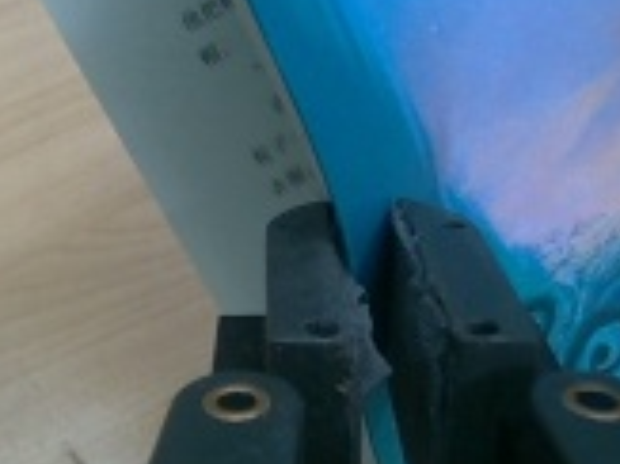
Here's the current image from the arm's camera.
From the lens, the point at (x=85, y=431) is about 0.223 metres away.
The distance from the camera to the point at (x=431, y=17) is 0.132 metres.
Comparing the point at (x=36, y=207) and the point at (x=294, y=252), the more distant object is the point at (x=36, y=207).
Seen from the camera, the point at (x=492, y=17) lies at a depth of 0.143 metres.
The camera's distance to the point at (x=55, y=93) comes out to 0.283 metres.
The depth at the point at (x=618, y=211) is 0.158 metres.
Measured in 3D, the distance from the point at (x=55, y=93) to the point at (x=618, y=211) is 0.198 metres.
